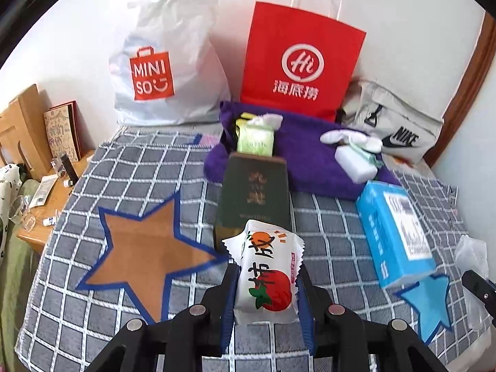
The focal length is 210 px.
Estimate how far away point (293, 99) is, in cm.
40.4
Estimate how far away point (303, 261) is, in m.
0.260
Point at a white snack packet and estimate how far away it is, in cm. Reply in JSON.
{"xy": [266, 273], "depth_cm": 10.6}
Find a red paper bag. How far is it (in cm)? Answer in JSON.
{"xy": [300, 60], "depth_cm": 33.0}
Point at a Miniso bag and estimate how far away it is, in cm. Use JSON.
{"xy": [159, 70], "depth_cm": 25.3}
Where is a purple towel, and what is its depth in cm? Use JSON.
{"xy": [311, 163], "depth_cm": 37.6}
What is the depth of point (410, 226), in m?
0.260
